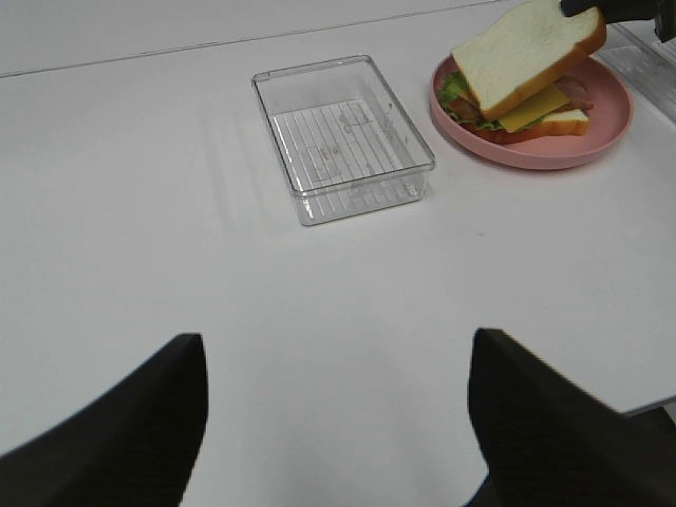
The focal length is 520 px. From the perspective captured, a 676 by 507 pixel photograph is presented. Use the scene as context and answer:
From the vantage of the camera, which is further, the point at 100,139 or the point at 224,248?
the point at 100,139

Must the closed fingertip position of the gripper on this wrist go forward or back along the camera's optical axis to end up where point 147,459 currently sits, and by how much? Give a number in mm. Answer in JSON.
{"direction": "back", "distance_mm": 34}

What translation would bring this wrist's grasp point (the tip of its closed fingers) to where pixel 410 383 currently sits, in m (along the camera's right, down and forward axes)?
(0.054, 0.079, 0.257)

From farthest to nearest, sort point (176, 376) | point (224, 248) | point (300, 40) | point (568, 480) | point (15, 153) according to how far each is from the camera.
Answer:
point (300, 40) > point (15, 153) > point (224, 248) > point (176, 376) > point (568, 480)

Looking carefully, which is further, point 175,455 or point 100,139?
point 100,139

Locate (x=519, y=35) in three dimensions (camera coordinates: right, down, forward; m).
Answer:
(0.179, -0.191, 0.515)

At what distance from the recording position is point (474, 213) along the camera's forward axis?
488 millimetres

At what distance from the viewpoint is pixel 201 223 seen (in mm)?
481

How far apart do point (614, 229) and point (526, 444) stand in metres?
0.44

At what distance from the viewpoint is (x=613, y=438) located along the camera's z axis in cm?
7.5

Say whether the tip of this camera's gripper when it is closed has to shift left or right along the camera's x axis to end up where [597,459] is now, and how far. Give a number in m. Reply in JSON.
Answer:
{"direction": "right", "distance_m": 0.035}

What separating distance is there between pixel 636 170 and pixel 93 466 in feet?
1.88

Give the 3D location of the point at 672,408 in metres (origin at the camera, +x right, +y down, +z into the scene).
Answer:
(0.238, 0.126, 0.372)

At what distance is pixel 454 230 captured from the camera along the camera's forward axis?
1.557 feet

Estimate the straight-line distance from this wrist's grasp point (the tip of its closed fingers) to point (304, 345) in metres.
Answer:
0.28

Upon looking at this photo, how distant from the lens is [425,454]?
346 millimetres

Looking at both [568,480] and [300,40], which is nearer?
[568,480]

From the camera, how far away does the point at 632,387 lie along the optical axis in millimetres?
376

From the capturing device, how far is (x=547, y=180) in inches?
20.36

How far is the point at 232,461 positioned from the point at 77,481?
0.31 m

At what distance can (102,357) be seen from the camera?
39.3 cm

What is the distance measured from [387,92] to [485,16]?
296mm

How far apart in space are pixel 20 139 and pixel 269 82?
271 millimetres

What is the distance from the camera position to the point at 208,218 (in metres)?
0.49

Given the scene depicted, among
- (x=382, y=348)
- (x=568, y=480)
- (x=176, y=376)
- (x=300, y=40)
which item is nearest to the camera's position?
(x=568, y=480)

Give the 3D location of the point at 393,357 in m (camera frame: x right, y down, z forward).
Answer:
(0.043, 0.096, 0.392)

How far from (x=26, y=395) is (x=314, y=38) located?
528 mm
